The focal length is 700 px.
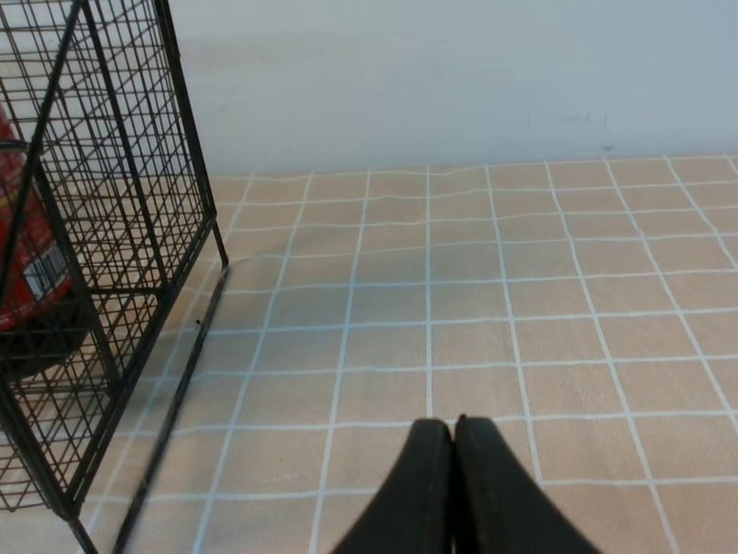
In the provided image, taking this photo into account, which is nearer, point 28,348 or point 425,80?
point 28,348

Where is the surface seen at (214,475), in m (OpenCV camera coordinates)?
(-0.072, 0.092, 0.332)

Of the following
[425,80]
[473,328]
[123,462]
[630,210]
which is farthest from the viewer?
[425,80]

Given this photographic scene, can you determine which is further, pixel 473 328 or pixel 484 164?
pixel 484 164

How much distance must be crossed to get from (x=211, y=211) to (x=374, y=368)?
15.9cm

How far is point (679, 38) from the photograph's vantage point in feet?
1.751

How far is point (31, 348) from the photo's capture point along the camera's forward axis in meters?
0.338

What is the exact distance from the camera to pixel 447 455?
3.85 inches

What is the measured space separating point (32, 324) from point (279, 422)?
0.414 ft

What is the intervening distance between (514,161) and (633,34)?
0.136 metres

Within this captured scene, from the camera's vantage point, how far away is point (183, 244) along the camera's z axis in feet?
1.501

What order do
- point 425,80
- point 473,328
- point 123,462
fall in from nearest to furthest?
point 123,462 → point 473,328 → point 425,80

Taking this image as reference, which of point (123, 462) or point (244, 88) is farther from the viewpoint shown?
point (244, 88)

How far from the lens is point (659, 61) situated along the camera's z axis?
0.545 m

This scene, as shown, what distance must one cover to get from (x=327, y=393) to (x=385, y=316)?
0.073 m

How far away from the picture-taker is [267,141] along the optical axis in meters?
0.609

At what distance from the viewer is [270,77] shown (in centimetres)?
57.7

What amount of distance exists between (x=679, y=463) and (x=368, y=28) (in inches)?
15.55

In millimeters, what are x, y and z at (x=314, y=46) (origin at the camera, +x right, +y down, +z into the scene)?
(-43, -181, 560)

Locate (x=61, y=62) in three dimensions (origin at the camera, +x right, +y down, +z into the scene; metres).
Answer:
(-0.113, -0.079, 0.272)

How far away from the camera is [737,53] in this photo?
53.6 cm

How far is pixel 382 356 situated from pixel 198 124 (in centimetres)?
31.2

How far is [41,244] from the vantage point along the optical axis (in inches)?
13.29
